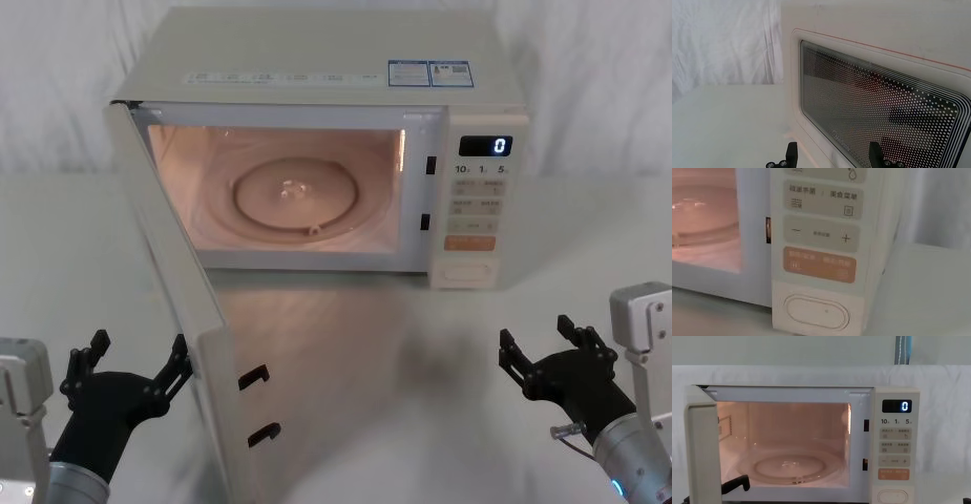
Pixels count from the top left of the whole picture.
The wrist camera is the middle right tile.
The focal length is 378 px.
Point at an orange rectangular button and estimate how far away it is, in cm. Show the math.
Position in the image: (819, 264)
Edge pixels: (784, 258), (856, 270)
Span in pixels = √((856 − 784)² + (270 − 258)²) = 73 px
Real span ≈ 5.8 cm
Distance = focal length × real span / span in pixels = 378 × 5.8 / 73 = 30.0 cm
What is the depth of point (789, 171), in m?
0.26
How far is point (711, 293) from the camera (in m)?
0.38
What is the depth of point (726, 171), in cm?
60.6
